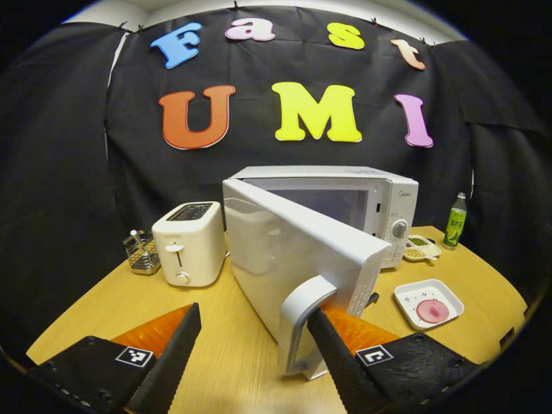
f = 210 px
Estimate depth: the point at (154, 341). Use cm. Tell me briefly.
Depth: 7.2 centimetres.
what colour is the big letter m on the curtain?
the big letter m is yellow.
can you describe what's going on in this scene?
a gripper with orange fingers is by the handle of an open white microwave on a wooden table. there's a toaster, a wire rack, some dishes and a green bottle around it. behind the table is a black curtain with colourful letters spelling fast umi.
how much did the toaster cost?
can't tell its price from the photo.
